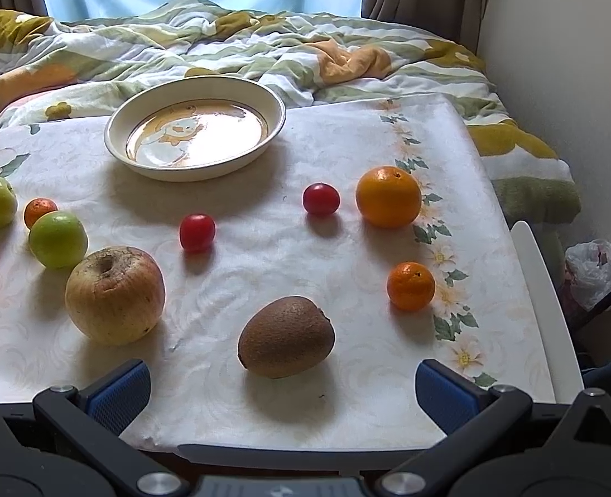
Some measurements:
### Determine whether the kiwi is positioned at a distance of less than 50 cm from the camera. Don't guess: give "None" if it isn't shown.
Yes.

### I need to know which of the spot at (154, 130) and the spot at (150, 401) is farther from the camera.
The spot at (154, 130).

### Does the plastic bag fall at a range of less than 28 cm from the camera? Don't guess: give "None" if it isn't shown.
No.

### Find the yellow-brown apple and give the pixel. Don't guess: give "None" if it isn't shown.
(115, 294)

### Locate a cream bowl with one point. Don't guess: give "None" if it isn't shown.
(196, 128)

